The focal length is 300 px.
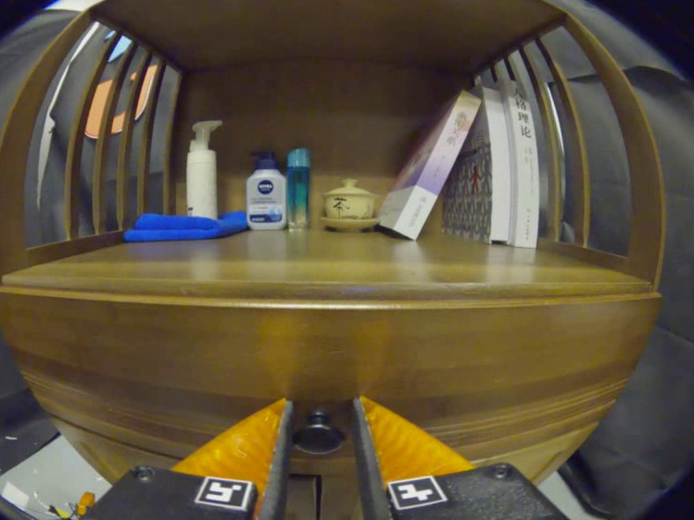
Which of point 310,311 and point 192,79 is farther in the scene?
point 192,79

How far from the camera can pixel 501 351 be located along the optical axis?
133 millimetres

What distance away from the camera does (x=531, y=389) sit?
5.47 inches

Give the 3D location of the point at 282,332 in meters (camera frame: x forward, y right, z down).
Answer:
(0.124, -0.028, 0.036)

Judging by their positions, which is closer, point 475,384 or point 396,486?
point 396,486

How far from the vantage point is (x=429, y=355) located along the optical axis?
130mm

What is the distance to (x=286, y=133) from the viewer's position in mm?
445

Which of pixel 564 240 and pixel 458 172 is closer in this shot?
pixel 564 240

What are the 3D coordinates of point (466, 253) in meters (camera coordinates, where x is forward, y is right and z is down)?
(0.247, 0.105, -0.008)

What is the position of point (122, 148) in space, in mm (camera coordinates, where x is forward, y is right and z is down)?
(281, -288, -180)

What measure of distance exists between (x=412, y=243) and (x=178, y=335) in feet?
0.782

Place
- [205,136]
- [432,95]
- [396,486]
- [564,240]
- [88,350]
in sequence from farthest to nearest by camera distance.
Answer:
[432,95] > [205,136] > [564,240] > [88,350] > [396,486]

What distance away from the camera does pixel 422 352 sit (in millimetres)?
129

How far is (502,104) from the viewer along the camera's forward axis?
30.0 centimetres

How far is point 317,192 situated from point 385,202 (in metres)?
0.111

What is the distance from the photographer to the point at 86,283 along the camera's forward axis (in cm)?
12.2

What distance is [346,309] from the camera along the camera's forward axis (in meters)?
0.125

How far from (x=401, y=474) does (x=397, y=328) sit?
0.236ft

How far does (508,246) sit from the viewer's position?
321mm

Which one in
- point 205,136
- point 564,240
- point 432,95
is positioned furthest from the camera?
point 432,95

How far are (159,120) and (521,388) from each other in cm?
60.2

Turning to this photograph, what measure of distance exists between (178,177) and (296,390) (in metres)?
0.478

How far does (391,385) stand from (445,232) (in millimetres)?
386
